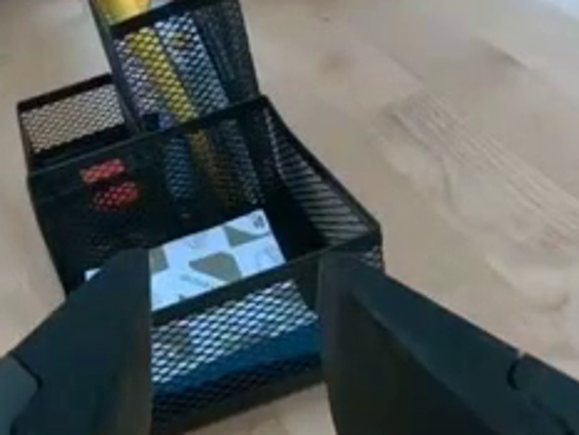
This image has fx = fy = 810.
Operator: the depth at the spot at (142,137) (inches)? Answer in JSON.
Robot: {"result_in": 12.7}
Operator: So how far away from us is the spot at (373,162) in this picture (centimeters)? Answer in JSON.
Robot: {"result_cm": 37.6}
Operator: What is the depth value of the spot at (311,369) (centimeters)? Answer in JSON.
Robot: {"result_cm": 27.2}
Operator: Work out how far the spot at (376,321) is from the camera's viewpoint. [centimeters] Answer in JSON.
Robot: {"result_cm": 8.6}
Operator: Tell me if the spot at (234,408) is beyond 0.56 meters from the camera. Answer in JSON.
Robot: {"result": false}
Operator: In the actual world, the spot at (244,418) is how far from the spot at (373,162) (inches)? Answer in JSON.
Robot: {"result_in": 5.8}
